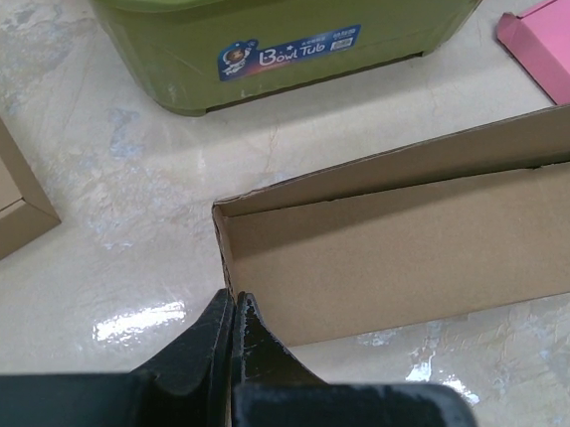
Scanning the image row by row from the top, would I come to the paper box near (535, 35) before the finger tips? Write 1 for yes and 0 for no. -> 1
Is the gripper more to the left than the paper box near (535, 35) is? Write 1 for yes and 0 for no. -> 1
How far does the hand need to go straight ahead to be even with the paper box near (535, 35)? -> 32.4 centimeters
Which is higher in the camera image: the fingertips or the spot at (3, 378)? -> the fingertips
